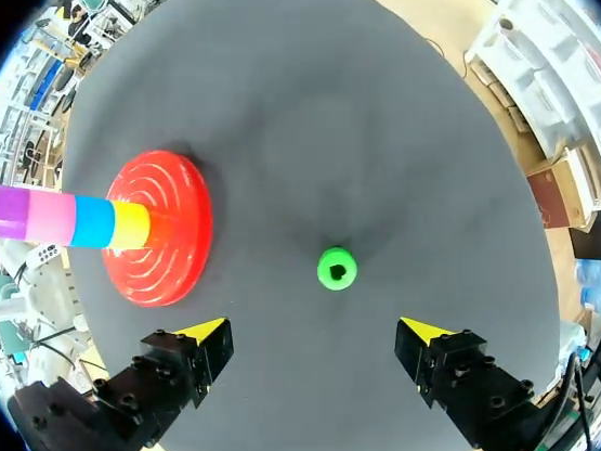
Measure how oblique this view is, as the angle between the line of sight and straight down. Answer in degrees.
Approx. 10 deg.

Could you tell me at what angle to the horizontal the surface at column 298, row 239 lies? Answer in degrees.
Approx. 0 deg.

